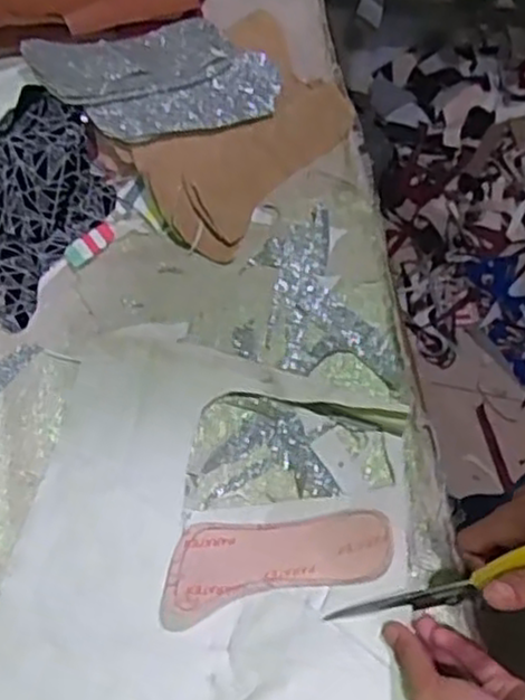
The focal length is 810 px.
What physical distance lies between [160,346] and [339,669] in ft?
0.941

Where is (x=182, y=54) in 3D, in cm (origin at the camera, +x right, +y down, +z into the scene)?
(-6.9, -25.2, 72.6)

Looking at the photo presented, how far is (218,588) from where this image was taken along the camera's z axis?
56.1 cm

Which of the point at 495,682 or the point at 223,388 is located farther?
the point at 223,388

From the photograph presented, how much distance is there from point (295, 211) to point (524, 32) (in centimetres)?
122.4

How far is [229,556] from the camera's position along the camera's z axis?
1.904 ft

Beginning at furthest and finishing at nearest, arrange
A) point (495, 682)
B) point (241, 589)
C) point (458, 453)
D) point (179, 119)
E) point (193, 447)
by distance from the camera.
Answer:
point (458, 453) > point (179, 119) > point (193, 447) > point (241, 589) > point (495, 682)

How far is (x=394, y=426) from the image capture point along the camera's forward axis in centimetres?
62.2

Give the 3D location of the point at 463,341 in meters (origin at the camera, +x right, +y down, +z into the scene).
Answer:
(0.361, -0.012, 1.481)

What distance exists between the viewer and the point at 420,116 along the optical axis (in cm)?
166.3

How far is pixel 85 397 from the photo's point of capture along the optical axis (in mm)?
642

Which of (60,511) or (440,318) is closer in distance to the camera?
(60,511)

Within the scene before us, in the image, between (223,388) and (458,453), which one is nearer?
(223,388)

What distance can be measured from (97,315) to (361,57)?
4.232 ft

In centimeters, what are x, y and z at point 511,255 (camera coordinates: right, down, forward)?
(46.2, -17.2, 154.6)

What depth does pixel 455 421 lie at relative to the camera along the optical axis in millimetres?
1419

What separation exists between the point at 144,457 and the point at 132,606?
114mm

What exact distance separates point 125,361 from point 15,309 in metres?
0.104

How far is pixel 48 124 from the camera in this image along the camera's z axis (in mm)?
676

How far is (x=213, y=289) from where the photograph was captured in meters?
0.679

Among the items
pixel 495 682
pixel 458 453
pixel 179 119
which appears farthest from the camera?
pixel 458 453

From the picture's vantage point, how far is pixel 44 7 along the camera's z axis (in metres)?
0.750

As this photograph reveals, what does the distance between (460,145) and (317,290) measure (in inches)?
41.83
